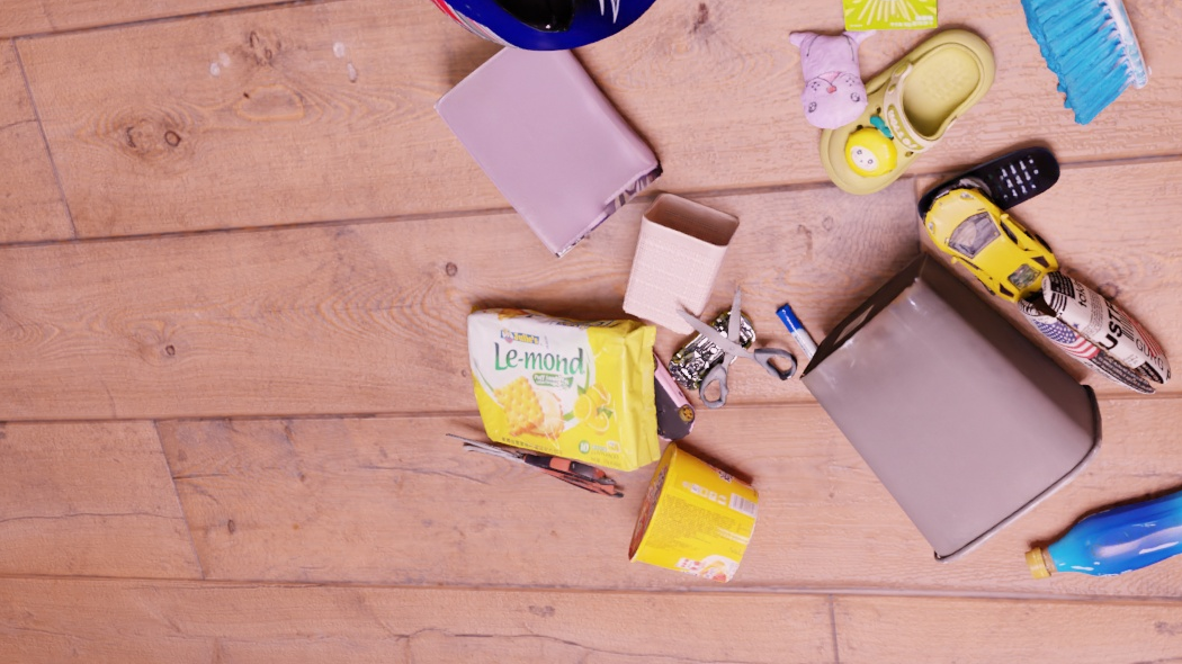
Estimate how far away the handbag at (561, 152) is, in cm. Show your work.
Edges: (485, 61), (612, 214)
Actual span ≈ 20.1 cm
Span in the image = √((612 - 485)² + (214 - 61)²) = 199 px
Focal length ≈ 1030 px
Depth = focal length · actual span / span in the image = 1030 · 20.1 / 199 = 104.0 cm
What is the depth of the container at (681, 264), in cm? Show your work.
Edges: (698, 202), (651, 322)
Actual span ≈ 13.2 cm
Span in the image = √((698 - 651)² + (322 - 202)²) = 129 px
Depth = focal length · actual span / span in the image = 1030 · 13.2 / 129 = 105.4 cm
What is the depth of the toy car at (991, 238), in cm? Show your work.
Edges: (933, 200), (1041, 289)
Actual span ≈ 13.4 cm
Span in the image = √((1041 - 933)² + (289 - 200)²) = 140 px
Depth = focal length · actual span / span in the image = 1030 · 13.4 / 140 = 98.6 cm
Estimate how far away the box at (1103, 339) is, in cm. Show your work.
Edges: (1040, 290), (1166, 382)
Actual span ≈ 15.0 cm
Span in the image = √((1166 - 1040)² + (382 - 290)²) = 156 px
Depth = focal length · actual span / span in the image = 1030 · 15.0 / 156 = 99.0 cm
